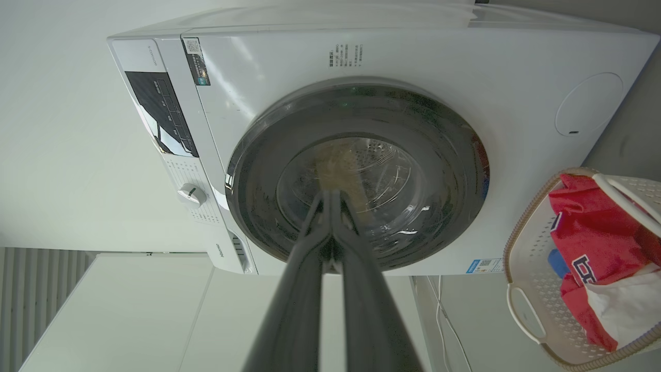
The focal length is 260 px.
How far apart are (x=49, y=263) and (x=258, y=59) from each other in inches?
96.99

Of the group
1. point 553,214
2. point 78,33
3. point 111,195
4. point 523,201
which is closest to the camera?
point 553,214

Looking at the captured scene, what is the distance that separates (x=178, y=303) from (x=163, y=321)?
112 mm

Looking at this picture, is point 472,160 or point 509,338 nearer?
point 472,160

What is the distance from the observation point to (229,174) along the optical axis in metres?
0.44

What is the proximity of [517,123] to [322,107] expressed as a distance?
336 millimetres

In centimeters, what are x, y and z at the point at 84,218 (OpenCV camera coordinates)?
(-148.5, 21.5, 151.1)

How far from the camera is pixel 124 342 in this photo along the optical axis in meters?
1.30

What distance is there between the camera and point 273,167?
0.45 metres

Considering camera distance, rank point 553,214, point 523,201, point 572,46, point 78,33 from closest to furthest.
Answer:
point 572,46
point 553,214
point 523,201
point 78,33

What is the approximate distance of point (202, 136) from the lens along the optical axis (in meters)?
0.45

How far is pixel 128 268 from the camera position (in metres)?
1.64

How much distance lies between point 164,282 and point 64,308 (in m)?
0.58

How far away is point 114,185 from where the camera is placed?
4.398 ft

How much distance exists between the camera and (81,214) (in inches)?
58.56

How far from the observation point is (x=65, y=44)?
0.90 metres

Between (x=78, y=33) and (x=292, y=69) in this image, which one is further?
(x=78, y=33)

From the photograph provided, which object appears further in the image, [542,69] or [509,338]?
[509,338]

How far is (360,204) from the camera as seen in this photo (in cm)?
59.5

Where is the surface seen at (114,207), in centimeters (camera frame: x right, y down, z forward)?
(-123.6, 14.4, 145.1)

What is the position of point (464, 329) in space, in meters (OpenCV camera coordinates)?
(0.561, 0.600, 1.025)

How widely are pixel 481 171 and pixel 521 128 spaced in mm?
106

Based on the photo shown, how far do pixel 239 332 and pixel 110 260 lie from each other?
1.11 meters
